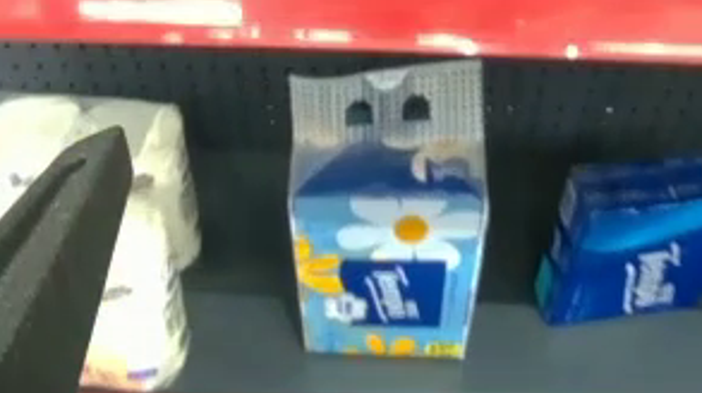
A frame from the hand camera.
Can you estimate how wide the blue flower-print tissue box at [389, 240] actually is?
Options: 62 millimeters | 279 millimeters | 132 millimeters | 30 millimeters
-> 132 millimeters
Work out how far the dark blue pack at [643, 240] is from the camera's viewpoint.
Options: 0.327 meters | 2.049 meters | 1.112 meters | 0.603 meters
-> 0.603 meters
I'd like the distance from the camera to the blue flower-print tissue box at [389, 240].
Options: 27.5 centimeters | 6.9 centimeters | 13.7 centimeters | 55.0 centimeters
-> 55.0 centimeters
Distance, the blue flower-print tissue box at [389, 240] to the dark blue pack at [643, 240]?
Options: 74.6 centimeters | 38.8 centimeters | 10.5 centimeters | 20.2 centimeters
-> 20.2 centimeters
